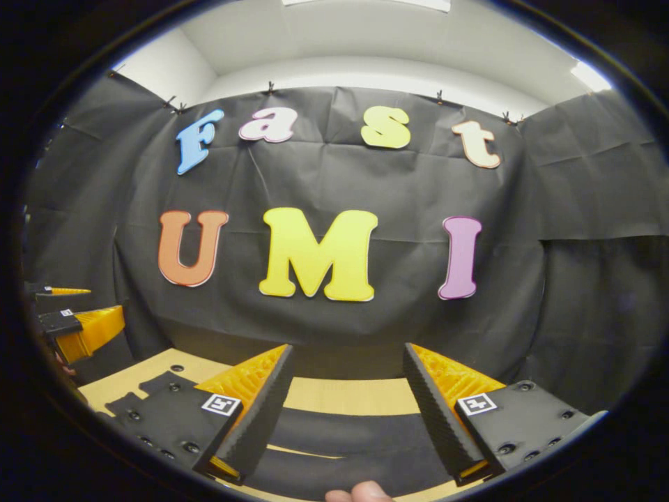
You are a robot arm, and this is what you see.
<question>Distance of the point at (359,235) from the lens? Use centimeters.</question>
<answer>It's about 67.5cm away.</answer>
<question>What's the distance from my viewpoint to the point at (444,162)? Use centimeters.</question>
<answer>The point at (444,162) sits about 72.6cm away.</answer>
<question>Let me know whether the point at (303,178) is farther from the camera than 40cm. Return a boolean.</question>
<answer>True</answer>
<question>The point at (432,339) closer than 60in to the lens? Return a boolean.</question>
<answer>True</answer>
